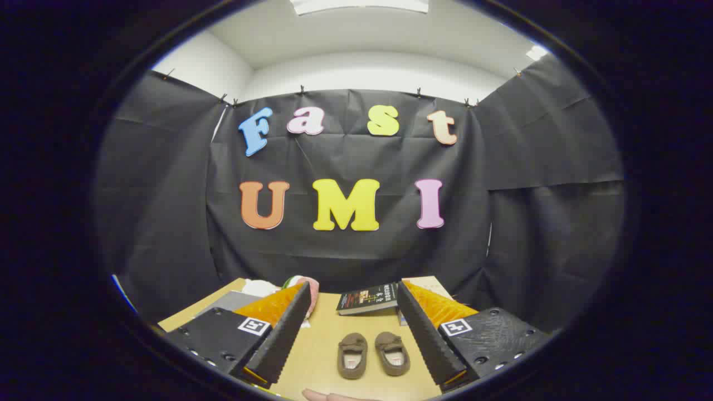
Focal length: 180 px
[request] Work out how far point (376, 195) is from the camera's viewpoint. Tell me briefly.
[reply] The distance between the lens and point (376, 195) is 37.7 inches.
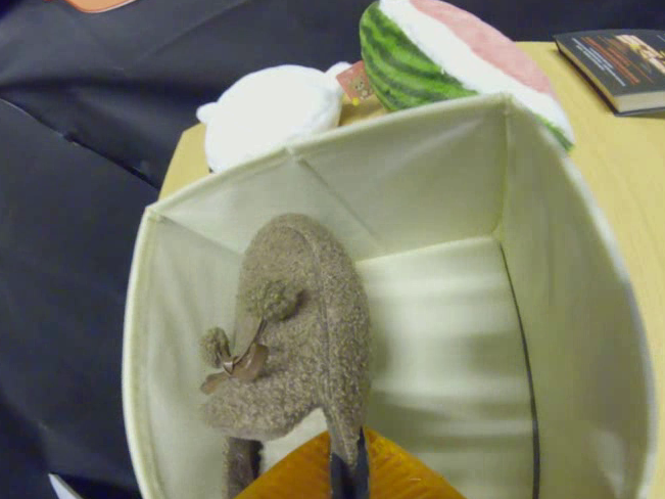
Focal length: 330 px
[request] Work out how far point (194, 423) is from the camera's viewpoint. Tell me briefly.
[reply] The distance between the lens and point (194, 423) is 5.6 inches.
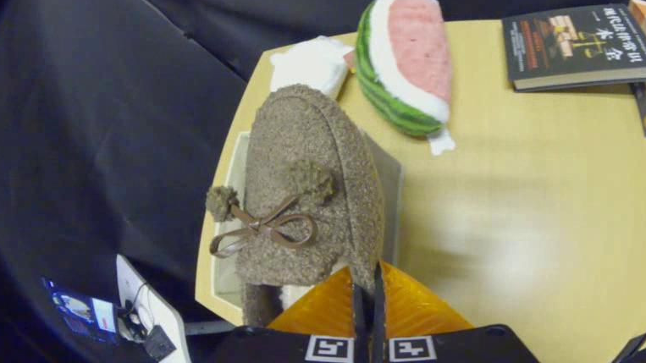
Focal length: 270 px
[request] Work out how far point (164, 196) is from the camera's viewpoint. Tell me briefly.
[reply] The distance between the lens and point (164, 196) is 36.6 inches.
